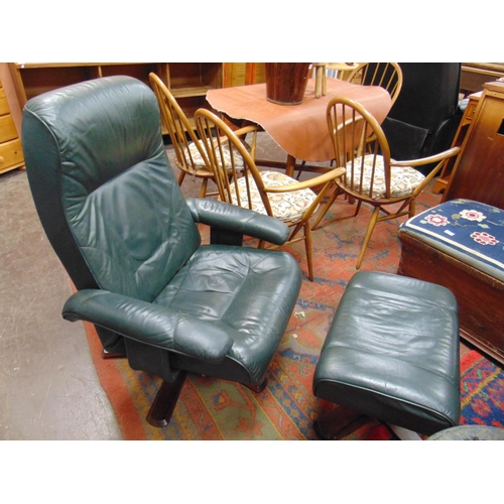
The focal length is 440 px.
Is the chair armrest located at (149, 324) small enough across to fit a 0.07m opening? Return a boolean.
false
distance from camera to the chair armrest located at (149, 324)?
1.16m
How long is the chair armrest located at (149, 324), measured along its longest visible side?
0.44m
